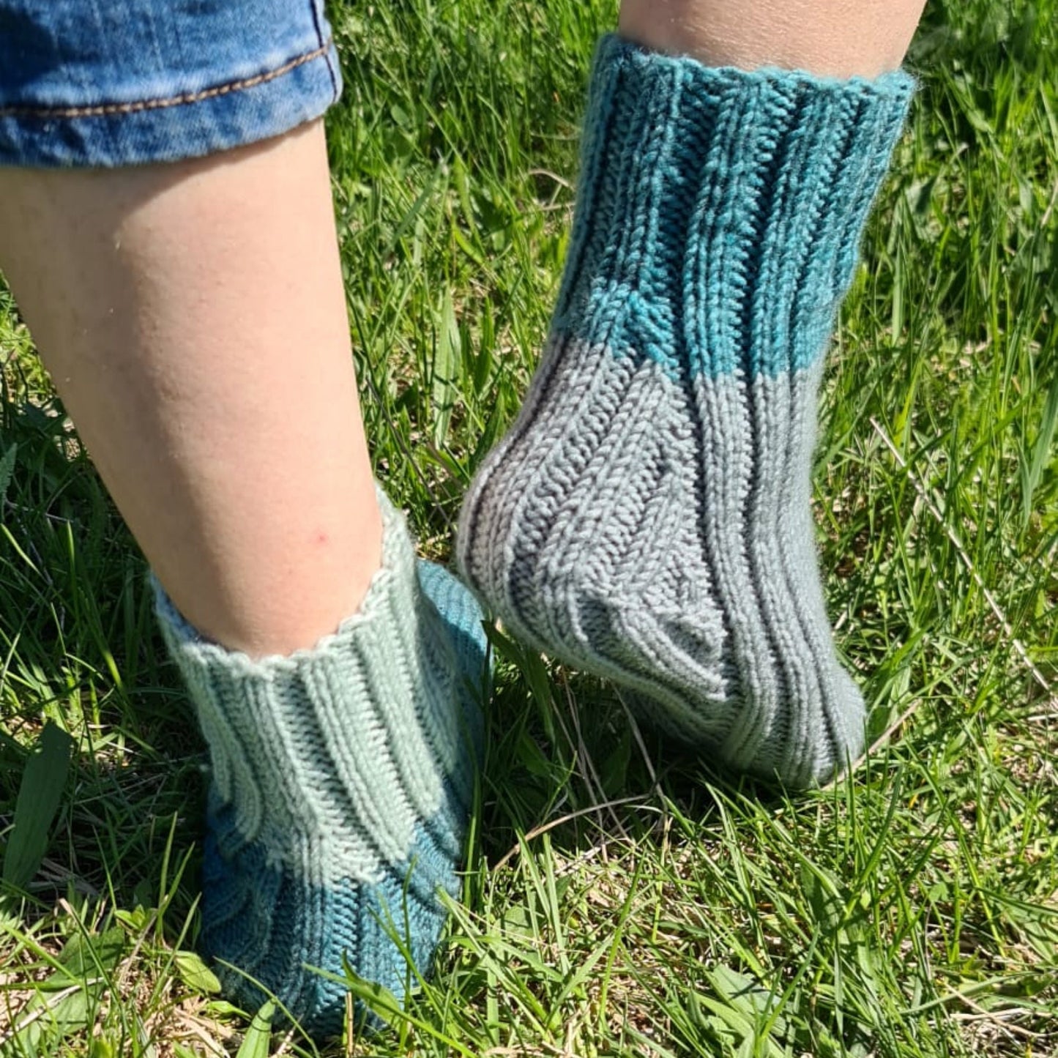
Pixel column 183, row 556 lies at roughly 52.4cm from the camera.
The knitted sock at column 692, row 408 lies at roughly 56.1cm from the camera.
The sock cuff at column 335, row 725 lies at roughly 56.8cm from the camera.
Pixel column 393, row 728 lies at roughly 58.8cm from the camera.
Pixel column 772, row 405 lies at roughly 56.7cm from the camera.
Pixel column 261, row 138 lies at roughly 47.1cm from the camera.
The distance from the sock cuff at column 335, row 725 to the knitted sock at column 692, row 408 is 13.9cm.
